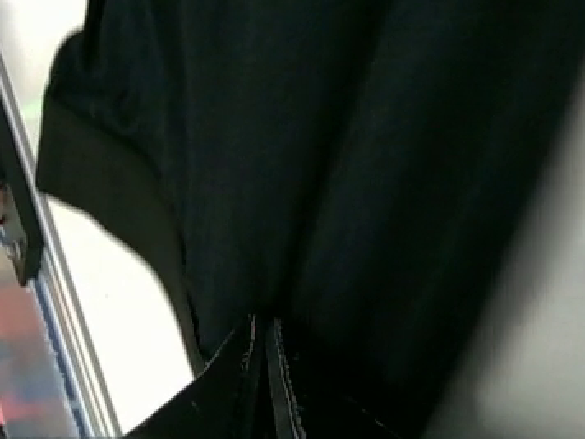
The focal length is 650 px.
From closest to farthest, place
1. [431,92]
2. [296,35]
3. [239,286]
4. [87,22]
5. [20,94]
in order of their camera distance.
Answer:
[431,92]
[296,35]
[239,286]
[87,22]
[20,94]

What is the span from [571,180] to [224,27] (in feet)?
0.307

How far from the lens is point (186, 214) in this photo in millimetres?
192

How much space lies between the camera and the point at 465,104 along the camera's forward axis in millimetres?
95

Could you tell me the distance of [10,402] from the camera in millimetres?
654

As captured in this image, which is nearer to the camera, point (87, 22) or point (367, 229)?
point (367, 229)

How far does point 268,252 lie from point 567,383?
68 millimetres

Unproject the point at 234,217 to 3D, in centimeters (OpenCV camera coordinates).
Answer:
(-1.4, 0.0, 15.0)

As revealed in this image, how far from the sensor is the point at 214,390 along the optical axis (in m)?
0.097

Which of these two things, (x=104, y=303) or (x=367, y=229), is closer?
(x=367, y=229)

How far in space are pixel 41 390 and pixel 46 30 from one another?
28.5 centimetres

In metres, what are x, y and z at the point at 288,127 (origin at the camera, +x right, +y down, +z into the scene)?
(-0.001, -0.018, 0.129)

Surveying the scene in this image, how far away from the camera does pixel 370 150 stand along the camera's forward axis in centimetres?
10.9

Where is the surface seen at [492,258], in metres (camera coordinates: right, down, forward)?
(0.031, 0.006, 0.100)

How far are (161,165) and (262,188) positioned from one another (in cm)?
7.8

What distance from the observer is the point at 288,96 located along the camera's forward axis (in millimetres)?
126

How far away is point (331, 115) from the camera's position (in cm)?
12.2

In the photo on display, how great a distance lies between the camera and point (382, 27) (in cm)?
10.8

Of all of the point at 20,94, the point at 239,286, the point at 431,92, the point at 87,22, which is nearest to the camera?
the point at 431,92

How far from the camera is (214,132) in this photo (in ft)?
0.528

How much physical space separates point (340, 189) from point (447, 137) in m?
0.027

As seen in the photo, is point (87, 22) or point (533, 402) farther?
point (87, 22)

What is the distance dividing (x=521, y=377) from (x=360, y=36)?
0.203 feet
